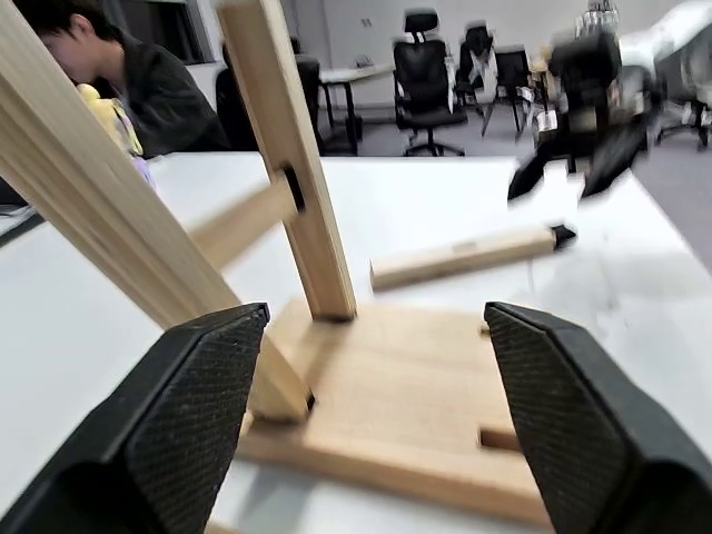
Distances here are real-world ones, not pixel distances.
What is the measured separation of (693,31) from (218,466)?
45.9cm

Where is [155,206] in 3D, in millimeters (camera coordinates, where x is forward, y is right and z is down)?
(125, -78, -30)

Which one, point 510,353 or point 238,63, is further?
point 238,63

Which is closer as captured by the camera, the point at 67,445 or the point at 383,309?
the point at 67,445

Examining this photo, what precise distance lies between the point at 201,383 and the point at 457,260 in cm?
33.1

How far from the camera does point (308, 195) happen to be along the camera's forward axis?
9.39 inches

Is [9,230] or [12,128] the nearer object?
[12,128]

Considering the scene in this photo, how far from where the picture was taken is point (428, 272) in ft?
1.191

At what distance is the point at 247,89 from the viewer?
0.702 feet

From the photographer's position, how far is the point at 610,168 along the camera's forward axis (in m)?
0.260

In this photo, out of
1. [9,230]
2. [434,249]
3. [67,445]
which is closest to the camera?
[67,445]

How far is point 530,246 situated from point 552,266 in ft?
0.108

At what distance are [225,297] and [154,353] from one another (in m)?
0.089

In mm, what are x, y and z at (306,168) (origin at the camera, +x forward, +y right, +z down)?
(232, -41, -83)

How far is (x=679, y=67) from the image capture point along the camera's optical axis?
0.285m

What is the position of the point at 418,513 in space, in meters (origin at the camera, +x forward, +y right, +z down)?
(0.185, 0.029, 0.123)

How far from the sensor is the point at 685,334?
0.280 m

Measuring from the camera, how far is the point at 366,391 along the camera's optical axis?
8.97 inches

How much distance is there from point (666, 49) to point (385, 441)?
0.394m

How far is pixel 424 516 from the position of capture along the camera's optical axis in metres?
0.183

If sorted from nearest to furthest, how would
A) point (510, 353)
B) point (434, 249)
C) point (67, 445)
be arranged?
point (67, 445), point (510, 353), point (434, 249)

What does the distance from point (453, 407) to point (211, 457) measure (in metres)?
0.172

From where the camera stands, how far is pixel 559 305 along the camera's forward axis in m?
0.322
